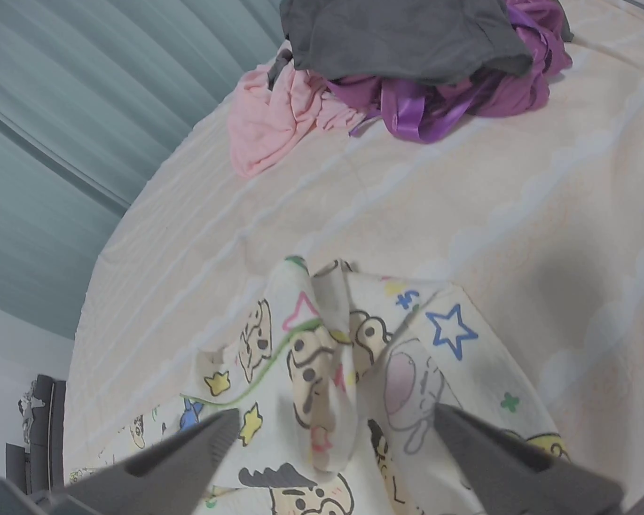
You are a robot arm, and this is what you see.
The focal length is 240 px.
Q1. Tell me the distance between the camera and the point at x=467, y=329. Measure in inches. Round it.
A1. 4 inches

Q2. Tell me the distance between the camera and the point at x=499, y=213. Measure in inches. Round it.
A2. 5 inches

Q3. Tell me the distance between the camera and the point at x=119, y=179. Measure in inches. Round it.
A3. 45 inches

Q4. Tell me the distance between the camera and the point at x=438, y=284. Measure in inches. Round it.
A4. 4 inches

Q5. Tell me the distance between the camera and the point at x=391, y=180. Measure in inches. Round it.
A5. 7 inches

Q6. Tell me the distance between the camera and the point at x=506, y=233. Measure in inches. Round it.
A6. 4 inches

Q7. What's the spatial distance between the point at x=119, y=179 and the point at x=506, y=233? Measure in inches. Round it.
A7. 67 inches

